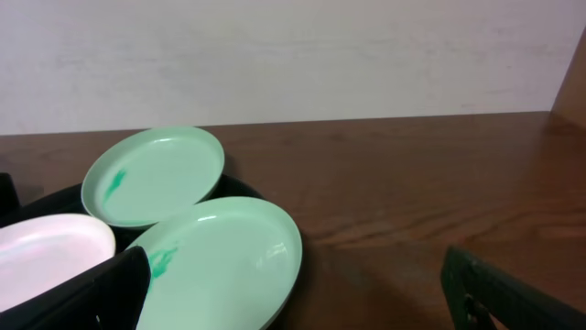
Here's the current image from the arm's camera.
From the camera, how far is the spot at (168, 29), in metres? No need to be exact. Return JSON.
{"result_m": 0.52}
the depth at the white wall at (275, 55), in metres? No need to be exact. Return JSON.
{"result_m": 0.54}
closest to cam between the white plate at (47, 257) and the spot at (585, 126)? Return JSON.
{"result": "white plate at (47, 257)"}
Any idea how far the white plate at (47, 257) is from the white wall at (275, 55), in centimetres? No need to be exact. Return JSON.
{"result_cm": 44}
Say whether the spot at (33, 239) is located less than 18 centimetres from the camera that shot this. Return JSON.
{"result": false}
